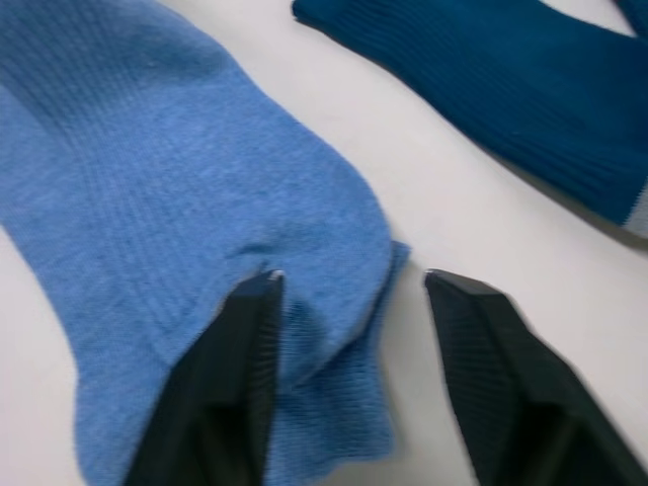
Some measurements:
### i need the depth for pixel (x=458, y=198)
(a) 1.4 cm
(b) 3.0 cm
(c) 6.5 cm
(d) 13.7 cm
d

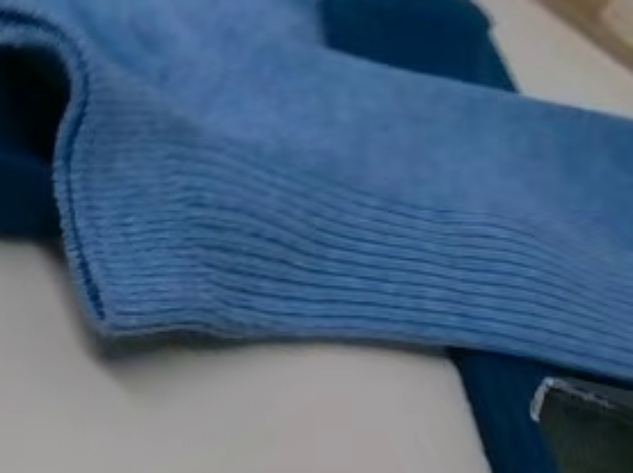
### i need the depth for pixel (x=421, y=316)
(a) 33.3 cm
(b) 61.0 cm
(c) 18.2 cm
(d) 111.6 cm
c

